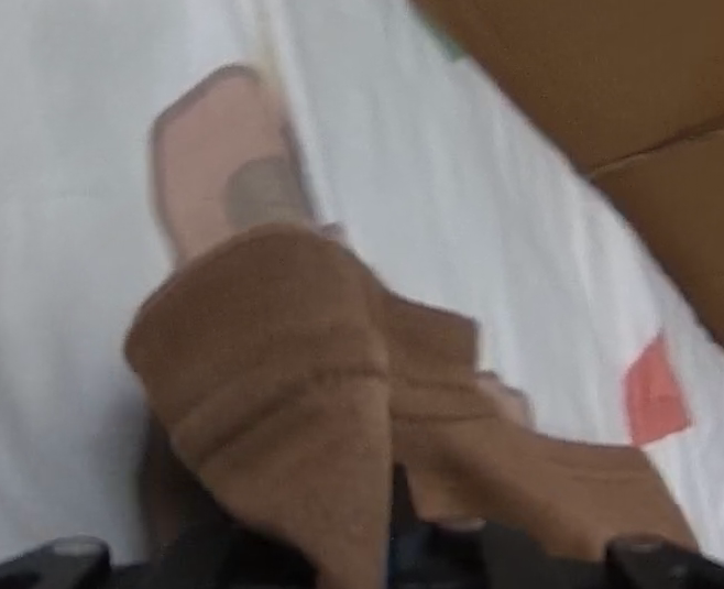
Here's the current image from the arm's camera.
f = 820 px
Input: What is the distance between the camera and the surface at (x=665, y=385)? A rough figure will do. Tell me briefly.
Output: The distance from the camera to the surface at (x=665, y=385) is 37 cm.
Input: Estimate the distance that separates the surface at (x=414, y=71) and the surface at (x=581, y=63). A rough figure will do. Tell me briefly.
Output: The distance from the surface at (x=414, y=71) to the surface at (x=581, y=63) is 14 cm.
Input: Checking: how far is the surface at (x=414, y=71) from my camera right now? A rough figure will do. Tell me briefly.
Output: From where the picture was taken, the surface at (x=414, y=71) is about 29 cm away.
Input: From where this photo was taken, how far away is the surface at (x=72, y=79)? A rough figure will do. Tell me briefly.
Output: The surface at (x=72, y=79) lies at roughly 16 cm from the camera.
Input: I need the actual distance from the surface at (x=479, y=560) to the surface at (x=72, y=79), not the on-screen one. A rough figure will do. Tell me briefly.
Output: Measured in 3D, the distance from the surface at (x=479, y=560) to the surface at (x=72, y=79) is 13 cm.
